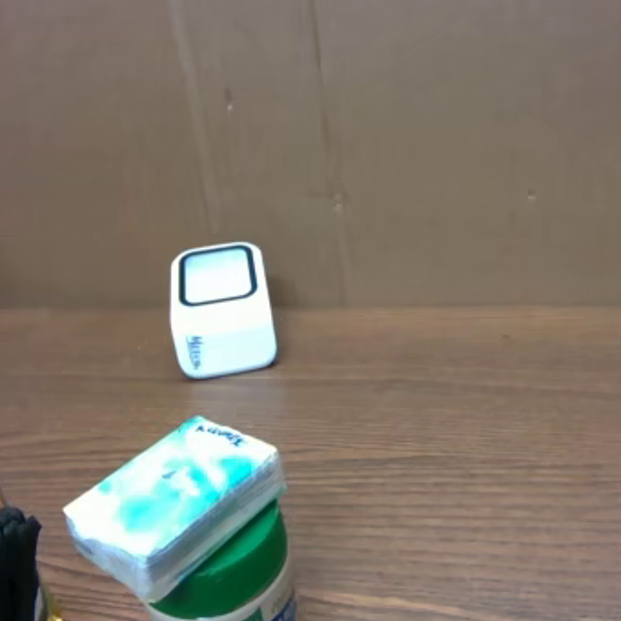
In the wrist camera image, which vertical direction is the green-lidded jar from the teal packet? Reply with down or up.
down

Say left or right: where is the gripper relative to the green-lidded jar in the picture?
right

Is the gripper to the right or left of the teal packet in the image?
right

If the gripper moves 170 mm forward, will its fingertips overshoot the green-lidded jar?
yes

